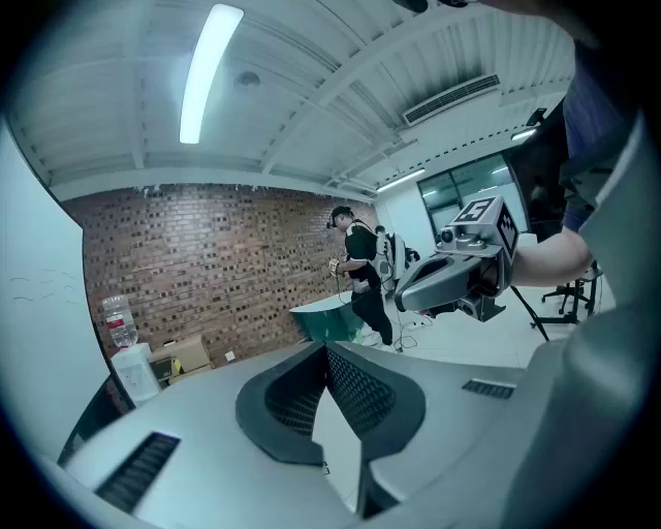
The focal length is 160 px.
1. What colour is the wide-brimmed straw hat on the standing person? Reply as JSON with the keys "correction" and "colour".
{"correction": "The standing person is wearing a cap, not a wide-brimmed straw hat.", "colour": "dark"}
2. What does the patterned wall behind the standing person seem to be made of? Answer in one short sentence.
It seems to be made of bricks.
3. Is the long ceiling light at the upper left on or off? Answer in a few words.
Switched on
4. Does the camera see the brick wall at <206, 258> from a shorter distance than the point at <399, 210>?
Yep.
